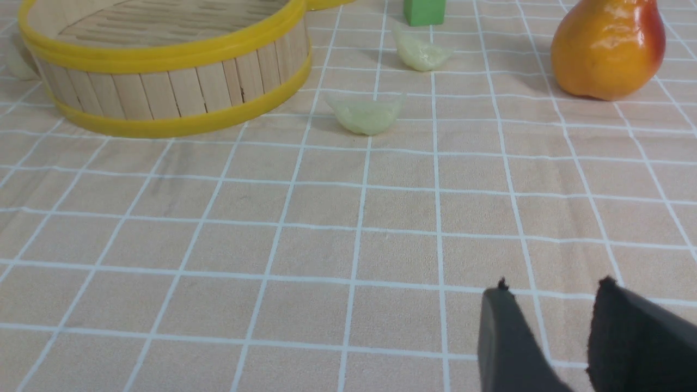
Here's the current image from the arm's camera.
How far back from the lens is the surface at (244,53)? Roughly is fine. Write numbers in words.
Fourteen inches
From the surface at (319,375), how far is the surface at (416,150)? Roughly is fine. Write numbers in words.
Seven inches
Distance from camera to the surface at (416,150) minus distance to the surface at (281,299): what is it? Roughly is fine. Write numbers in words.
Four inches
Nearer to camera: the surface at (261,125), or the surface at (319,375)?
The surface at (319,375)
